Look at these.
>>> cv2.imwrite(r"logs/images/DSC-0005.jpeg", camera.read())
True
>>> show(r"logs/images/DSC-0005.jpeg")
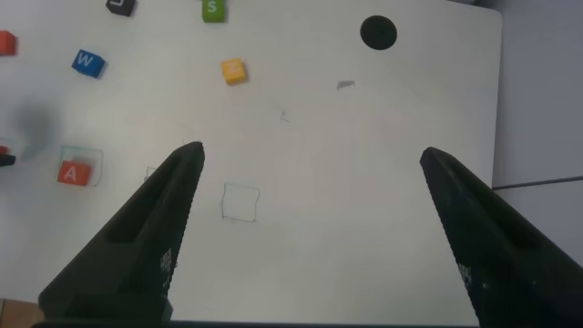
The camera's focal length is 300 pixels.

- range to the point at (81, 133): 0.416 metres
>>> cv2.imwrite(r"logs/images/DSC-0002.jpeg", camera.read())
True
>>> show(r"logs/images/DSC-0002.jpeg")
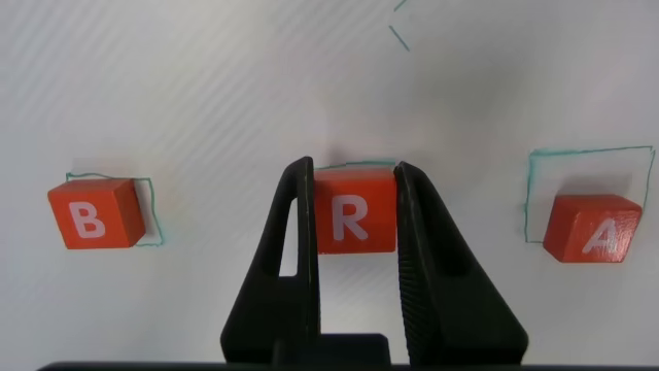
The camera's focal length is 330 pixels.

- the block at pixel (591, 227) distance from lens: 0.148 metres
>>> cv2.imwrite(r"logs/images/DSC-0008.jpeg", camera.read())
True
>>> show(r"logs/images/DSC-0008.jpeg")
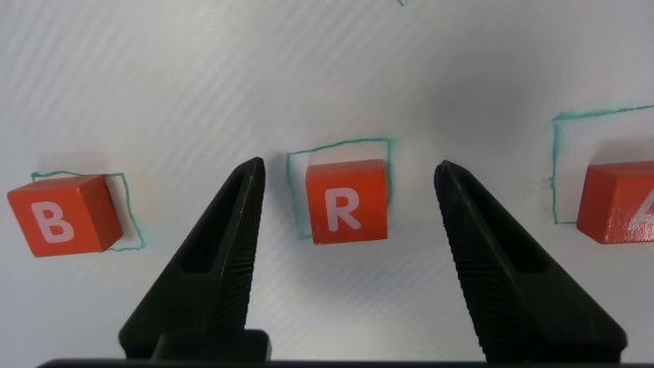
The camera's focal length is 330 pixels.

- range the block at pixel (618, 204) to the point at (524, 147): 0.039 metres
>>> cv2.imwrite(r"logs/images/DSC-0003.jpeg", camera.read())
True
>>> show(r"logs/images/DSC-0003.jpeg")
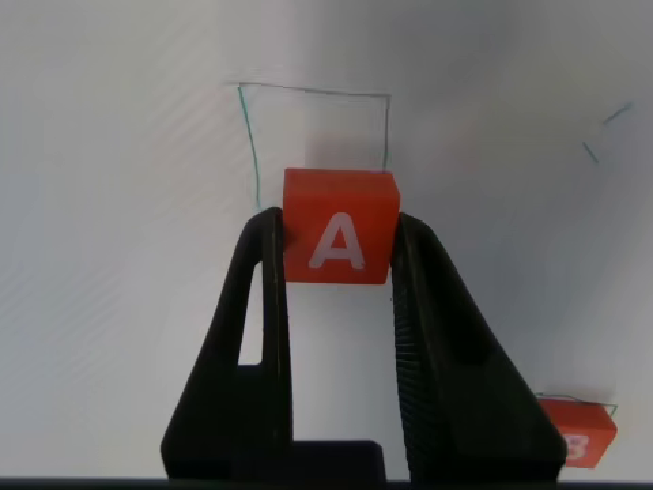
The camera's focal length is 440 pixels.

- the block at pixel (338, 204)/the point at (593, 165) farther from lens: The point at (593, 165)
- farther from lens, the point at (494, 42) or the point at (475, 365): The point at (494, 42)
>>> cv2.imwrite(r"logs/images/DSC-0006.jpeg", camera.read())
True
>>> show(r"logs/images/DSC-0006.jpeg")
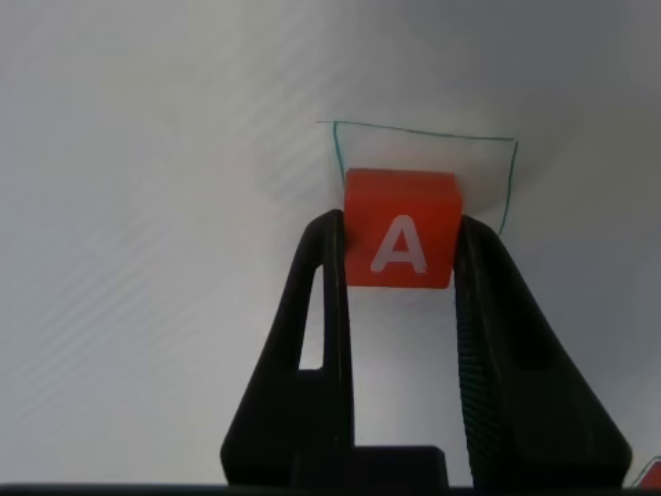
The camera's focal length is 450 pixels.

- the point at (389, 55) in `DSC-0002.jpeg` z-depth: 0.136 metres
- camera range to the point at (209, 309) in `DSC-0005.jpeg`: 0.393 metres
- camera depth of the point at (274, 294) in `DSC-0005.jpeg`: 0.400 metres
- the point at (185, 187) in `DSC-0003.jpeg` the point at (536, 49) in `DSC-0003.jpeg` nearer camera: The point at (536, 49) in `DSC-0003.jpeg`
